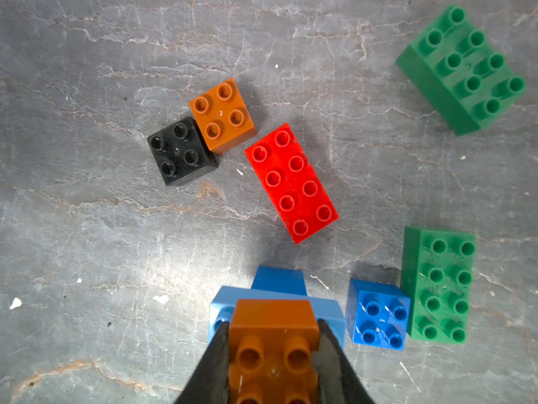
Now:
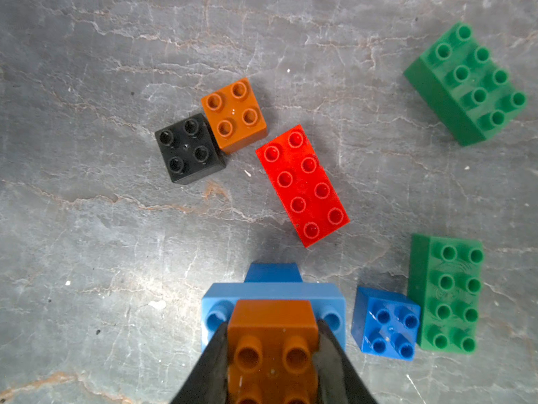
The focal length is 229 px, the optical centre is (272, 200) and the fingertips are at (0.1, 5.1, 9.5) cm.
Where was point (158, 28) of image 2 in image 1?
[146, 31]
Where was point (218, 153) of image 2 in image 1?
[208, 155]
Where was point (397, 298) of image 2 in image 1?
[388, 291]
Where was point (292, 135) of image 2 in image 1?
[279, 134]
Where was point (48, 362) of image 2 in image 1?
[67, 351]
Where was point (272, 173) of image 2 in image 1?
[261, 173]
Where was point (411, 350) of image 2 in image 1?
[401, 341]
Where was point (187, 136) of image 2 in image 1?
[177, 140]
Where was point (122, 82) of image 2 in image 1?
[115, 87]
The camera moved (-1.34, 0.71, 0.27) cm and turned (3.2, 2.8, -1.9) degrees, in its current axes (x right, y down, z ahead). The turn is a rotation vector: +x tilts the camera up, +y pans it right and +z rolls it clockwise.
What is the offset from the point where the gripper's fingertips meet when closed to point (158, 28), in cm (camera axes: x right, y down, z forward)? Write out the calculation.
Same point in image 1: (146, 31)
Lens distortion: small
With the camera's turn undone = (146, 31) rotated by (-3.2, -2.8, 1.9) degrees = (142, 42)
Parallax in x = 142 - 158 = -16 px
Pixels from centre = 142 - 272 = -130 px
Depth = (focal length * move right - pixels from centre * move ahead) / parallax = (229 * (-1.34) - (-130) * 0.27) / (-16) = (-306.86 - (-35.1)) / (-16) = -271.76 / (-16) = 17.0 cm
Right of the camera: about -8.5 cm
Down from the camera: about -11.9 cm
From the fingertips = (right, down, depth) - fingertips = (-8.5, -11.9, 17.0) - (0.1, 5.1, 9.5) = (-8.6, -17.0, 7.5) cm
Would the fingertips close on that exact spot? no
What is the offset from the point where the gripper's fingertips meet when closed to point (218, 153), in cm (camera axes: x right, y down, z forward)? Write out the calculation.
Same point in image 1: (208, 155)
Lens distortion: small
With the camera's turn undone = (208, 155) rotated by (-3.2, -2.8, 1.9) degrees = (198, 165)
Parallax in x = 198 - 218 = -20 px
Pixels from centre = 198 - 272 = -74 px
Depth = (focal length * move right - pixels from centre * move ahead) / parallax = (229 * (-1.34) - (-74) * 0.27) / (-20) = (-306.86 - (-19.98)) / (-20) = -286.88 / (-20) = 14.3 cm
Right of the camera: about -3.4 cm
Down from the camera: about -2.7 cm
From the fingertips = (right, down, depth) - fingertips = (-3.4, -2.7, 14.3) - (0.1, 5.1, 9.5) = (-3.5, -7.8, 4.8) cm
Would the fingertips close on that exact spot? no
